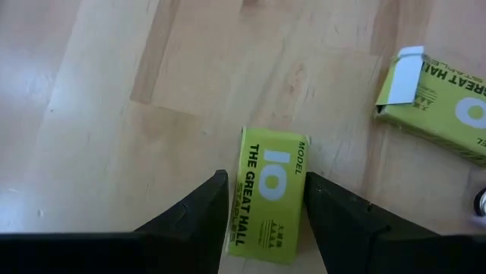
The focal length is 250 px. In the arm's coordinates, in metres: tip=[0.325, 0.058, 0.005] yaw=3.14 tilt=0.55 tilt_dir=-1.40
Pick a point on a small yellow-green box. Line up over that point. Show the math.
Small yellow-green box: pixel (267, 193)
Where the gripper would land: (267, 182)
Gap right in the image: about 0.000 m
Gap up in the image: about -0.005 m
Image right, in the arm's axes = (cos(yaw), sin(yaw)) = (cos(3.14), sin(3.14)) = (-1.000, 0.002)
Image up, in the arm's axes = (-sin(yaw), cos(yaw)) = (-0.002, -1.000)
Move = gap right * image right + gap up * image up = 0.000 * (-1.000, 0.002) + (-0.005) * (-0.002, -1.000) = (0.000, 0.005) m
Goal = tip + move = (0.325, 0.058) + (0.000, 0.005) = (0.325, 0.063) m
Distance to move = sqrt(0.000^2 + 0.005^2) = 0.005 m
Lined up to begin with (within 0.02 m)? 0.005 < 0.02, so yes
